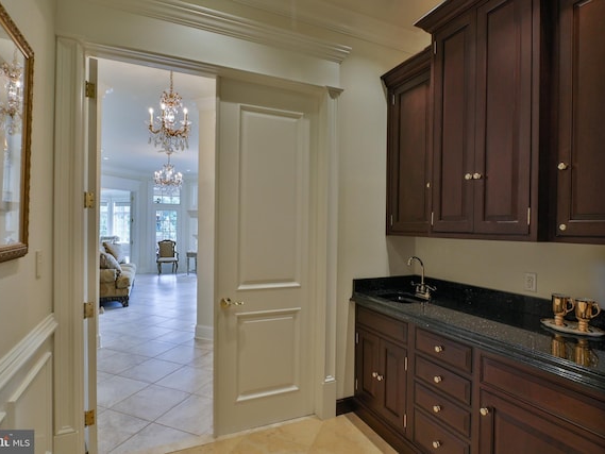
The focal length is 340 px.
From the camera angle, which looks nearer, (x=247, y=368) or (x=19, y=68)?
(x=19, y=68)

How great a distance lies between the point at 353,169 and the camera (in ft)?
8.40

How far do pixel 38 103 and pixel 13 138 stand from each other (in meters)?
0.45

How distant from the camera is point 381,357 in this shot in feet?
7.56

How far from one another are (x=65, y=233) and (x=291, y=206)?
1.36m

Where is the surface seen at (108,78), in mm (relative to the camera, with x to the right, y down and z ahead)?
(-2071, -1593, 3636)

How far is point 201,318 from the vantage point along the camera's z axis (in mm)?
4193

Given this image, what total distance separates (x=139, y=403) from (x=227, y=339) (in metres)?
1.10

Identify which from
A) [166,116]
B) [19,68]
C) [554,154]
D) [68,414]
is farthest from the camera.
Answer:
[166,116]

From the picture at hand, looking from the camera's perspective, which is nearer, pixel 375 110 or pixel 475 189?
pixel 475 189

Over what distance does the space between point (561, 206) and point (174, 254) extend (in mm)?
9504

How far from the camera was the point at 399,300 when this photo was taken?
241cm

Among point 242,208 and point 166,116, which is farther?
point 166,116

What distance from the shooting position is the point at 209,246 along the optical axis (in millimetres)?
4127

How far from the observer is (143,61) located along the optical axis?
6.54 feet

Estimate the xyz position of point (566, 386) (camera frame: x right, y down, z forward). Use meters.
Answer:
(0.99, 0.60, 1.29)

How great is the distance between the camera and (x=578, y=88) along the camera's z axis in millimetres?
1482

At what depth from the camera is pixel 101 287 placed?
5738mm

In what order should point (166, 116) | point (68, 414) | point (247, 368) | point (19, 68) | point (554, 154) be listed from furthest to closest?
point (166, 116)
point (247, 368)
point (68, 414)
point (554, 154)
point (19, 68)

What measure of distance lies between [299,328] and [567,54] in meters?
2.15

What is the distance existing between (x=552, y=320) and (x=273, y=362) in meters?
1.69

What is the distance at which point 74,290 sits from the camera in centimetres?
186

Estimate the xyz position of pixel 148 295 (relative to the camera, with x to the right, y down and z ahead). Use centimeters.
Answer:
(-313, 138, 691)
